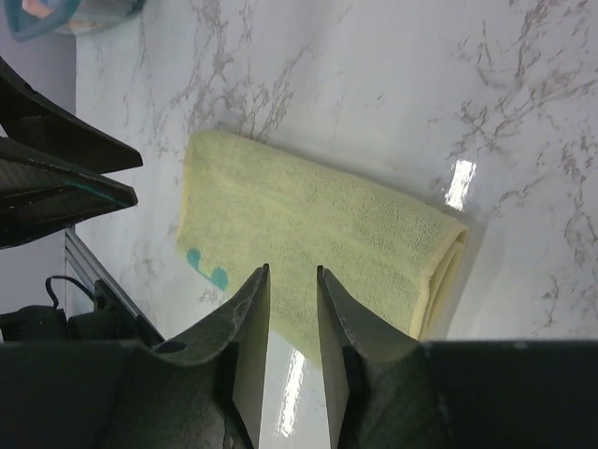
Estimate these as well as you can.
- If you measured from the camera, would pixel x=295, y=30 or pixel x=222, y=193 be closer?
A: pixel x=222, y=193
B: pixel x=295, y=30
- B
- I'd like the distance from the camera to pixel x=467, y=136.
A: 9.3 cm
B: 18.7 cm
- B
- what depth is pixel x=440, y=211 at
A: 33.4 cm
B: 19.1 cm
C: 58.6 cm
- B
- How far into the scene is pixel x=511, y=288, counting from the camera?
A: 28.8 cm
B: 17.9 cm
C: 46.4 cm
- B
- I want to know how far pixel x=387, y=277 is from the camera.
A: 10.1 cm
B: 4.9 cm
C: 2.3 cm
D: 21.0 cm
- D
